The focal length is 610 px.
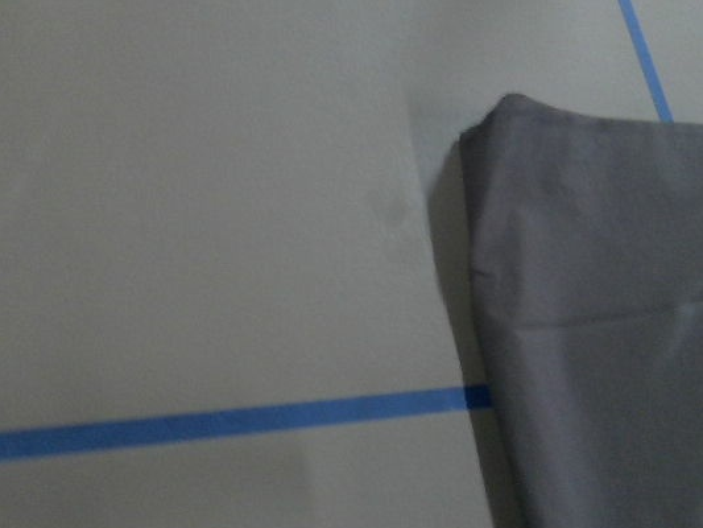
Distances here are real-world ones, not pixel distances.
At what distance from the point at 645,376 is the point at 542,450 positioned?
0.068 metres

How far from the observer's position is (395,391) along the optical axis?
24.4 centimetres

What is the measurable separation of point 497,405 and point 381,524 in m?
0.067

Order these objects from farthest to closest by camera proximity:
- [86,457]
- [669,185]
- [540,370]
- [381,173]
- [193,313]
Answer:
[669,185] → [381,173] → [540,370] → [193,313] → [86,457]

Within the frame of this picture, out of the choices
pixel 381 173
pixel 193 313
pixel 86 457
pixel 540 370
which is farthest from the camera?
pixel 381 173

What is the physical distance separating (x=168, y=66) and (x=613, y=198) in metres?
0.226

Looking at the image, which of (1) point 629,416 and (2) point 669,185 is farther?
(2) point 669,185

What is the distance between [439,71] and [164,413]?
0.694 ft

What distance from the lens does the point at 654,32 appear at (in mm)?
376

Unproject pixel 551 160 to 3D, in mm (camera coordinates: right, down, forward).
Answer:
(103, -53, 312)

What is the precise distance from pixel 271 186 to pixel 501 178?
11.2 centimetres

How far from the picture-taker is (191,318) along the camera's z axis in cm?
23.6

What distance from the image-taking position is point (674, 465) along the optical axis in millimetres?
263

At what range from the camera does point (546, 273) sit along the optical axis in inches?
11.17

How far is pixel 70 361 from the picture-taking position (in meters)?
0.219

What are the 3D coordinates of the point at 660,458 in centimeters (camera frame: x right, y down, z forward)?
(13.6, 8.6, 26.2)

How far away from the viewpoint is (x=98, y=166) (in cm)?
25.0

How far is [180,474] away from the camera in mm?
214

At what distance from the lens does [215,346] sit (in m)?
0.233

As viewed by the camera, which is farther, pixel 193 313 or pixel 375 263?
pixel 375 263

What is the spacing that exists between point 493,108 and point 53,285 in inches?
8.54

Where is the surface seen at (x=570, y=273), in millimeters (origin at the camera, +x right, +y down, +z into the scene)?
(104, 5, 288)

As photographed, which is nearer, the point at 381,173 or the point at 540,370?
the point at 540,370
